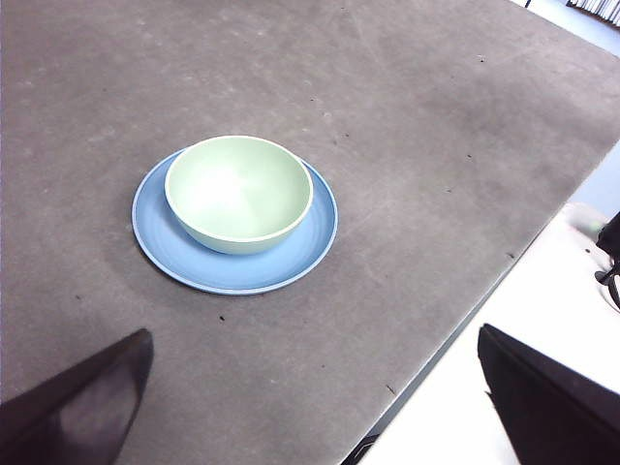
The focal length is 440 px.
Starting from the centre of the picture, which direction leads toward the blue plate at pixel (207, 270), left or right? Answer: left
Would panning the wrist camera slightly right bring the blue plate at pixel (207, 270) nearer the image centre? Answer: no
